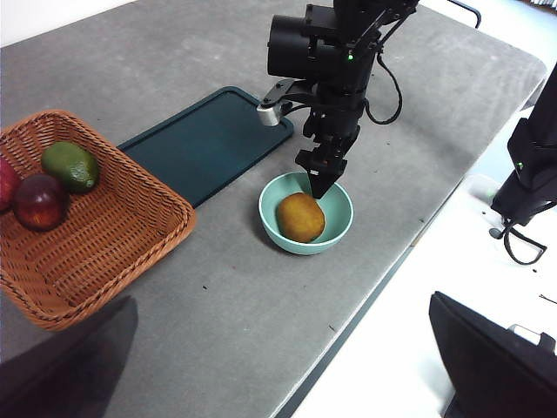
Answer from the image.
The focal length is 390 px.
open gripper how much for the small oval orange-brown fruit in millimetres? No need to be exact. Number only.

63

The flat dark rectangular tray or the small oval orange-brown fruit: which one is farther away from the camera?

flat dark rectangular tray

